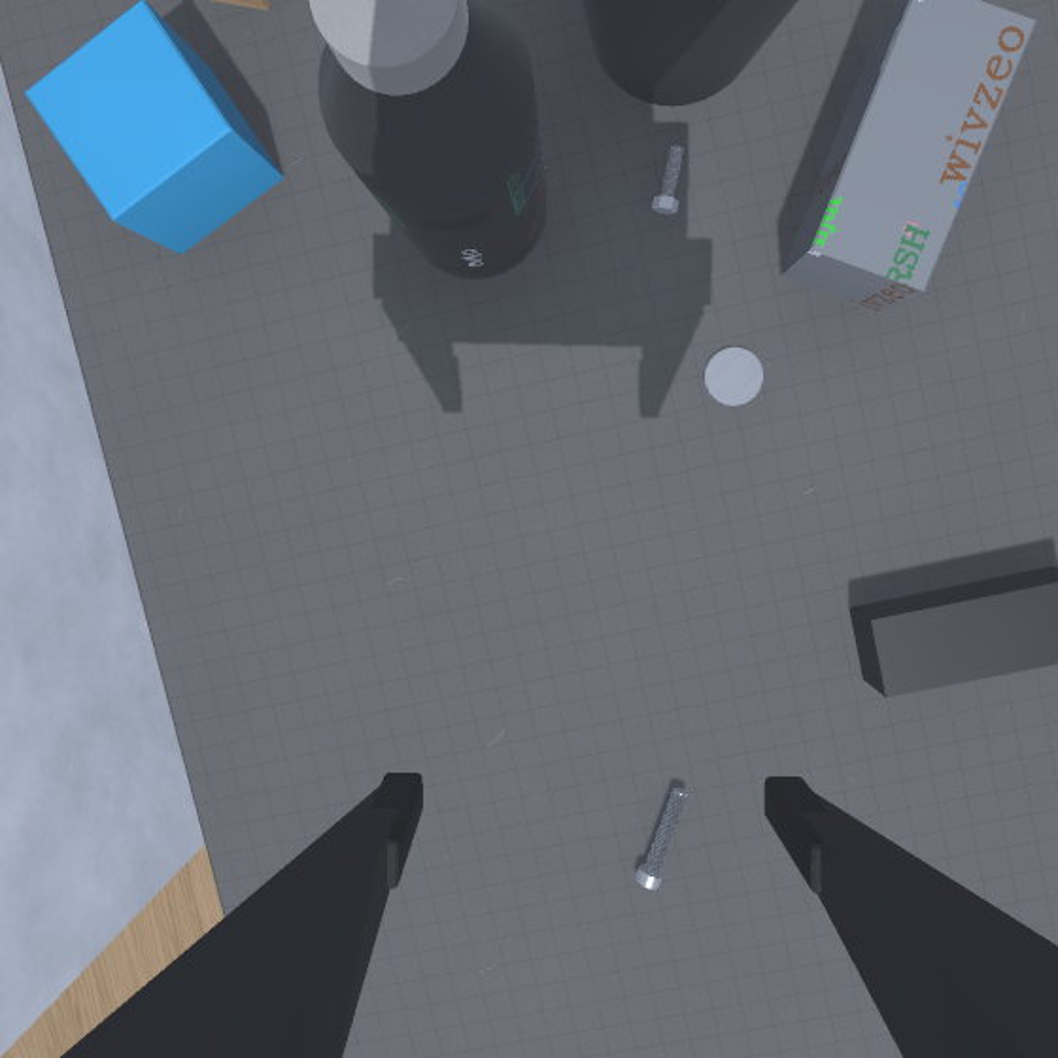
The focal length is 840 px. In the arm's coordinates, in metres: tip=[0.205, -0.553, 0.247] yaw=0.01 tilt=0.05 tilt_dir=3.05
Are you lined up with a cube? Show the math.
Cube: at (153, 131)
Spot straight below the gripper: (586, 613)
Error right in the picture ≈ -0.138 m
Error up in the picture ≈ 0.160 m
Picture right, in the arm's axes = (cos(yaw), sin(yaw)) = (cos(0.01), sin(0.01)) = (1.000, 0.010)
Picture up, in the arm's axes = (-sin(yaw), cos(yaw)) = (-0.010, 1.000)
Move = error right × picture right + error up × picture up = -0.138 × (1.000, 0.010) + 0.160 × (-0.010, 1.000) = (-0.140, 0.159) m
New position = tip + move = (0.205, -0.553) + (-0.140, 0.159) = (0.065, -0.394) m
Length of the move = √((-0.140)² + 0.159²) = 0.212 m
Lined up (within 0.02 m)? 0.212 ≥ 0.02, so no
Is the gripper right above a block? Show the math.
Block: at (958, 633)
Spot straight below the gripper: (586, 613)
Error right in the picture ≈ 0.127 m
Error up in the picture ≈ 0.001 m
Picture right, in the arm's axes = (cos(yaw), sin(yaw)) = (cos(0.01), sin(0.01)) = (1.000, 0.010)
Picture up, in the arm's axes = (-sin(yaw), cos(yaw)) = (-0.010, 1.000)
Move = error right × picture right + error up × picture up = 0.127 × (1.000, 0.010) + 0.001 × (-0.010, 1.000) = (0.127, 0.002) m
New position = tip + move = (0.205, -0.553) + (0.127, 0.002) = (0.332, -0.551) m
Length of the move = √(0.127² + 0.002²) = 0.127 m
Lined up (within 0.02 m)? 0.127 ≥ 0.02, so no
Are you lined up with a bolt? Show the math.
Bolt: at (662, 841)
Spot straight below the gripper: (586, 613)
Error right in the picture ≈ 0.030 m
Error up in the picture ≈ -0.085 m
Picture right, in the arm's axes = (cos(yaw), sin(yaw)) = (cos(0.01), sin(0.01)) = (1.000, 0.010)
Picture up, in the arm's axes = (-sin(yaw), cos(yaw)) = (-0.010, 1.000)
Move = error right × picture right + error up × picture up = 0.030 × (1.000, 0.010) + (-0.085) × (-0.010, 1.000) = (0.031, -0.085) m
New position = tip + move = (0.205, -0.553) + (0.031, -0.085) = (0.236, -0.638) m
Length of the move = √(0.031² + (-0.085)²) = 0.090 m
Lined up (within 0.02 m)? 0.090 ≥ 0.02, so no
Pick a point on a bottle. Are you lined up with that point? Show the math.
Bottle: at (439, 123)
Spot straight below the gripper: (586, 613)
Error right in the picture ≈ -0.036 m
Error up in the picture ≈ 0.134 m
Picture right, in the arm's axes = (cos(yaw), sin(yaw)) = (cos(0.01), sin(0.01)) = (1.000, 0.010)
Picture up, in the arm's axes = (-sin(yaw), cos(yaw)) = (-0.010, 1.000)
Move = error right × picture right + error up × picture up = -0.036 × (1.000, 0.010) + 0.134 × (-0.010, 1.000) = (-0.037, 0.134) m
New position = tip + move = (0.205, -0.553) + (-0.037, 0.134) = (0.168, -0.419) m
Length of the move = √((-0.037)² + 0.134²) = 0.139 m
Lined up (within 0.02 m)? 0.139 ≥ 0.02, so no
